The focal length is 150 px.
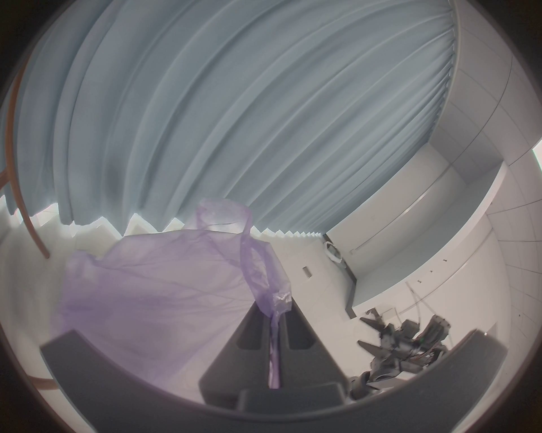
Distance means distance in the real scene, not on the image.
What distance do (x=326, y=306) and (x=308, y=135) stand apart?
1335 millimetres

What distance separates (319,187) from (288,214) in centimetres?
32.6

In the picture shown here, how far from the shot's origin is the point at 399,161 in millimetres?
1364

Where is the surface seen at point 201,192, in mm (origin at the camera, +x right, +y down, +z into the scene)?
(-298, -105, 593)

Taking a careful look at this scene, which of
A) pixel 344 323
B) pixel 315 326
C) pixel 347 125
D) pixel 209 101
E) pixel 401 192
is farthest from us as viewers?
pixel 401 192

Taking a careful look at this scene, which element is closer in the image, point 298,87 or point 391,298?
point 298,87

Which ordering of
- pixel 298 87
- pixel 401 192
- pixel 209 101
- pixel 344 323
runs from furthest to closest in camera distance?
pixel 401 192, pixel 344 323, pixel 298 87, pixel 209 101

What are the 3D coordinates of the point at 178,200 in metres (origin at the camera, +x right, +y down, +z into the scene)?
(-0.380, -0.066, 0.542)

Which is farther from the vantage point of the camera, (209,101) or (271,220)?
(271,220)

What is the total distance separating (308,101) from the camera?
16.29 inches

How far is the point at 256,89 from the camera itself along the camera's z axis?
33.5 centimetres

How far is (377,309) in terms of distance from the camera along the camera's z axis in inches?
67.65

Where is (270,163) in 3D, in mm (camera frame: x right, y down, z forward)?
(-1, -242, 634)

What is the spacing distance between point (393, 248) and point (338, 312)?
1.480 m

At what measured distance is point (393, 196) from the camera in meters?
1.794

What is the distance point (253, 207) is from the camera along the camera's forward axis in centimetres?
89.0

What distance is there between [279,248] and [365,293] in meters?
1.266

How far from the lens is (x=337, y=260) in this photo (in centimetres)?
197.7

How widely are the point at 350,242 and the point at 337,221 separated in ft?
1.366

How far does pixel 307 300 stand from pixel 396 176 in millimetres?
2169

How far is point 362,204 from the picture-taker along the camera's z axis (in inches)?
78.76

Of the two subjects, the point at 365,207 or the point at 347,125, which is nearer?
the point at 347,125

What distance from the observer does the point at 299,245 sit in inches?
62.55
